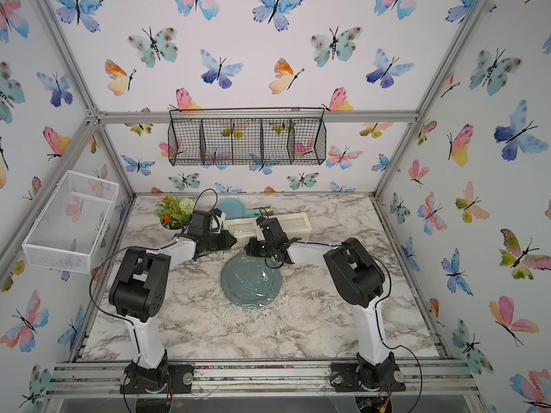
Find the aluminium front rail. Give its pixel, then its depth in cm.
(61, 378), 76.5 cm
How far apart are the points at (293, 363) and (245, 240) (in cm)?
43.3
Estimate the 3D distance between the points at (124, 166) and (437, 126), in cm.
122.5
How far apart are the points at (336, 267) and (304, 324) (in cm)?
37.9
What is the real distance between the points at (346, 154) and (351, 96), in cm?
26.1
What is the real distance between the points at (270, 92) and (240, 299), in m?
0.73
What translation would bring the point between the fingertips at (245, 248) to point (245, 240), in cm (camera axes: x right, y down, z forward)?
0.2, -3.7, -3.8
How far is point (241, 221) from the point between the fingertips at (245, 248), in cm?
10.7
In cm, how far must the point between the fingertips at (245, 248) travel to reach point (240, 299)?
20.8
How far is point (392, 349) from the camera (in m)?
0.65
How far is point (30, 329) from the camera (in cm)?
69.2
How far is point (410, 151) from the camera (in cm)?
104.0
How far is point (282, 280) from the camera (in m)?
0.95
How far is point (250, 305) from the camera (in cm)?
87.4
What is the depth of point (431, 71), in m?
0.85
